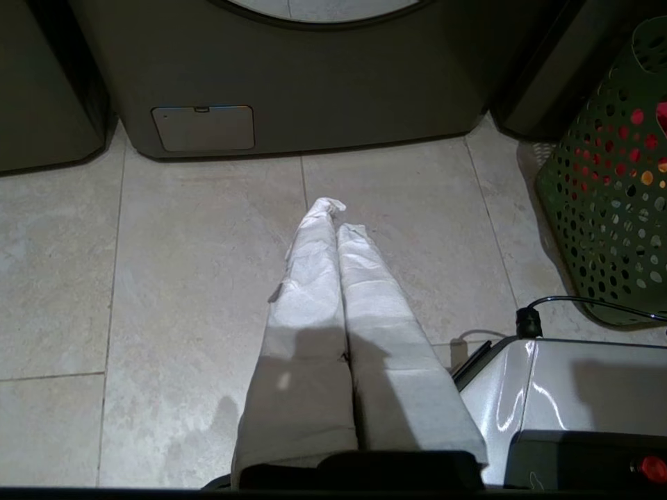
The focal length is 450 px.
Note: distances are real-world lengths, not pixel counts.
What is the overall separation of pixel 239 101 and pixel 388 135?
307mm

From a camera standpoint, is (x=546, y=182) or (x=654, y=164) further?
(x=546, y=182)

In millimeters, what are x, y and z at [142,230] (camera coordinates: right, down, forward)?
(-347, -35, 787)

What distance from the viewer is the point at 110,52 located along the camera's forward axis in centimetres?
60.4

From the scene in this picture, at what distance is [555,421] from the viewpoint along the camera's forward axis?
467 mm

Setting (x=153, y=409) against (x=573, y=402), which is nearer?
(x=573, y=402)

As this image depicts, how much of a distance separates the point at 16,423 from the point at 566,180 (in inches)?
38.04

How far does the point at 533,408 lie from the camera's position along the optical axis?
1.534ft

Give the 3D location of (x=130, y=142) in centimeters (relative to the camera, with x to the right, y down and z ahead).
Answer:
(-40.5, -21.6, 86.7)

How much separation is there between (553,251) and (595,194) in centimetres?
15.4

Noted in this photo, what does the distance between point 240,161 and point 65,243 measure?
35.3 centimetres

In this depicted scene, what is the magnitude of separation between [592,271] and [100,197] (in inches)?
33.95

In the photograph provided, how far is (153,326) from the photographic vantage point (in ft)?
2.35

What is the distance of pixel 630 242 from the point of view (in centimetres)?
68.5

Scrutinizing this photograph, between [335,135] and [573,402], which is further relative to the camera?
[335,135]

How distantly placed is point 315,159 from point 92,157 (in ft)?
1.43

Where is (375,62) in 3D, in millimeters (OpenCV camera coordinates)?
(63, -289, 707)

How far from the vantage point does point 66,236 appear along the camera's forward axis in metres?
0.76

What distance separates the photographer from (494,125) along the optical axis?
0.99 metres

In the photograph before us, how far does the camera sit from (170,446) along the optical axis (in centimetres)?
64.2

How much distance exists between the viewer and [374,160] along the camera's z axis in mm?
917
